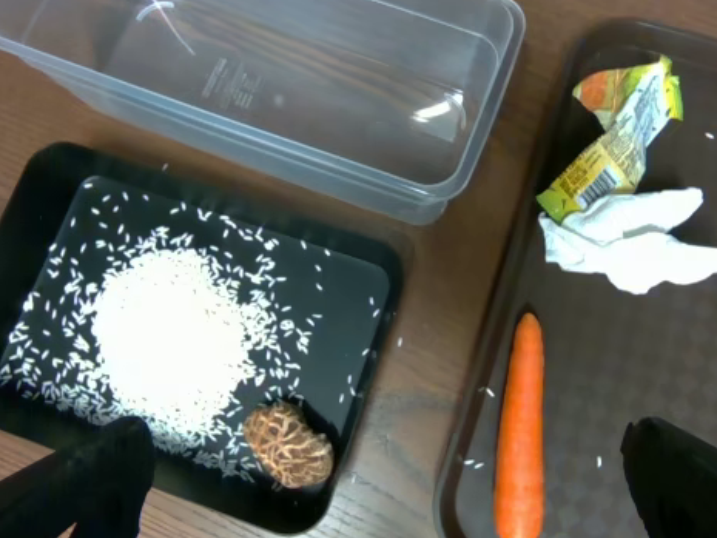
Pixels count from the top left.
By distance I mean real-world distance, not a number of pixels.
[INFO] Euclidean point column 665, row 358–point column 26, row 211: 450 millimeters.
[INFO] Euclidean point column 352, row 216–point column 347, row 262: 35 millimeters.
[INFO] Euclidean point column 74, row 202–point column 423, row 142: 264 millimeters.
